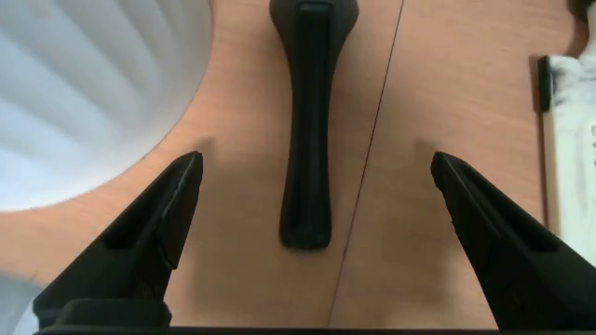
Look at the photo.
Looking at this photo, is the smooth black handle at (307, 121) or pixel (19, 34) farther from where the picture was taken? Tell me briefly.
the smooth black handle at (307, 121)
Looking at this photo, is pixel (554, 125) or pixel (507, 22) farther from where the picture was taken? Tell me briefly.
pixel (507, 22)
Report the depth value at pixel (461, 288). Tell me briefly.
Depth: 5 inches.
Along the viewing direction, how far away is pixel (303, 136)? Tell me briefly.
Its depth is about 5 inches.
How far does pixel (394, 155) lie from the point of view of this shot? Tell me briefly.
I'd estimate 6 inches.
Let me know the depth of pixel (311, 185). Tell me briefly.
Its depth is about 5 inches.
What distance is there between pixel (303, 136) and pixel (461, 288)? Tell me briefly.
Roughly 4 inches.
